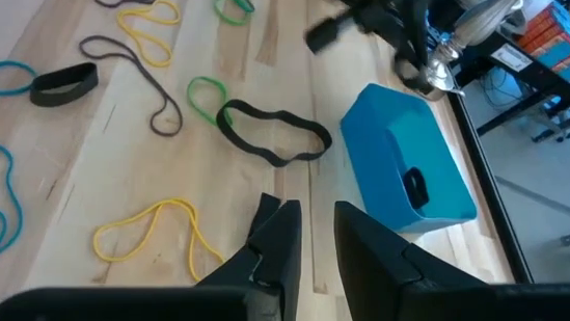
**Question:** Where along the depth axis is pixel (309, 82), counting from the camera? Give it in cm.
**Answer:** 48.1

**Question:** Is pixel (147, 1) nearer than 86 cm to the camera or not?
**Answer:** yes

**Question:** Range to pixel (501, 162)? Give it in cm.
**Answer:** 276.3

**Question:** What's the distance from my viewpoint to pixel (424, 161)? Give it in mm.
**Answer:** 471

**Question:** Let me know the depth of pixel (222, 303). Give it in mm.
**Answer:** 34

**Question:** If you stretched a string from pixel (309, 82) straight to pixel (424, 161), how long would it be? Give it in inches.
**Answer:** 7.7

